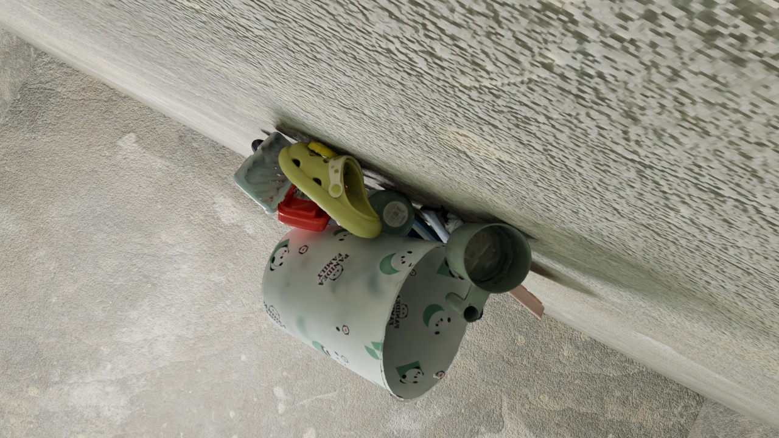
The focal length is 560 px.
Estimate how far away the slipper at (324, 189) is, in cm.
78.2
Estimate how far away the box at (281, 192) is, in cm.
87.2
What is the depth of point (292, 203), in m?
1.08
